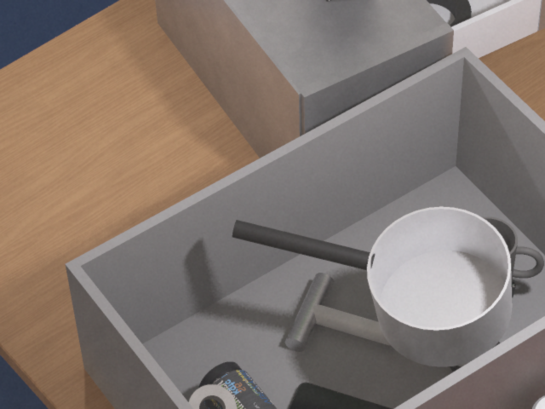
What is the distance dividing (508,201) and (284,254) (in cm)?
30.6

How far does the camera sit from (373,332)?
7.942ft

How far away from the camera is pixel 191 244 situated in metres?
2.361

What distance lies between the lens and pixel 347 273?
2508 millimetres

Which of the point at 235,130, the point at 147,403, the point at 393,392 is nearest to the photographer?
the point at 147,403

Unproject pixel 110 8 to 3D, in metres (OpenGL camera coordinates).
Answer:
(-0.240, 0.289, -2.828)

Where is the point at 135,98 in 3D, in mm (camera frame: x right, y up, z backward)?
(-194, 151, -2715)

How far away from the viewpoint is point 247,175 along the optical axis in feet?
7.660

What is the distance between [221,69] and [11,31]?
1211 millimetres

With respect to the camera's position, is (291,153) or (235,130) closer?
(291,153)

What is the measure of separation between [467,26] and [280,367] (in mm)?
512

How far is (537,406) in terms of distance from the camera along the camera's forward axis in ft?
7.318

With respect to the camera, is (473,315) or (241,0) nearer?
(473,315)

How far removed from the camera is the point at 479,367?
2149mm

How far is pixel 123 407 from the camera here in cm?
234.5

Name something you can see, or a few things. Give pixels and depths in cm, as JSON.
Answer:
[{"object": "jar", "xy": [237, 387], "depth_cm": 232.2}]

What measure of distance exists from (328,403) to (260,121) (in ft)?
1.375

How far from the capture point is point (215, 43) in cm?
260.5
